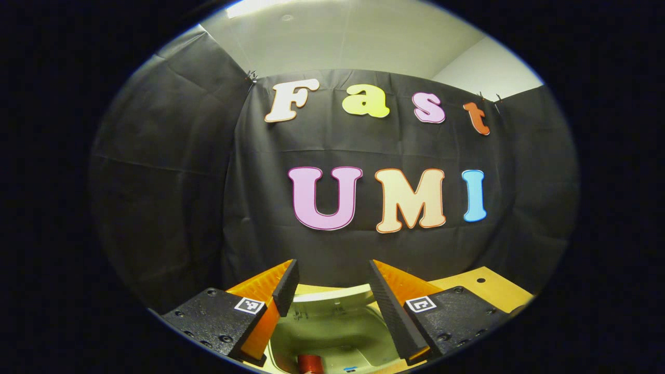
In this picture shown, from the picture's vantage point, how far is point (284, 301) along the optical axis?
8.9cm

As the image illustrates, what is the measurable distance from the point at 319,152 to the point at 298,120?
203 mm

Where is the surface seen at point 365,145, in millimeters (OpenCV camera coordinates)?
(137, -201, 643)

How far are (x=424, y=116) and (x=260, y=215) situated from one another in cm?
93.7

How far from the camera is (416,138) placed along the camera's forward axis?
0.632 metres

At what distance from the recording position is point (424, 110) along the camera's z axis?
63.4 cm

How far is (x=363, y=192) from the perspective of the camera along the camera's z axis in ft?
2.086

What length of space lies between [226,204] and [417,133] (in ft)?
3.130

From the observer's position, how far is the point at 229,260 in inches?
25.33

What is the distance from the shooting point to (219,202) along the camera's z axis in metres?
0.615

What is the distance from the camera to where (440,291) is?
69 mm

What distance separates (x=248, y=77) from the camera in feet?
2.078

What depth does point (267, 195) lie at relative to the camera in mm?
672

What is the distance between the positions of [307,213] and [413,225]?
45.1cm

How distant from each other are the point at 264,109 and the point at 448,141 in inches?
36.41

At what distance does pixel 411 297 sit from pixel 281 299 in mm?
86

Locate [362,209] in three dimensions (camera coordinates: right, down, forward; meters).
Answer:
(0.121, 0.093, 0.635)

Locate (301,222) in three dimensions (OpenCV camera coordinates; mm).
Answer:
(-127, 157, 658)
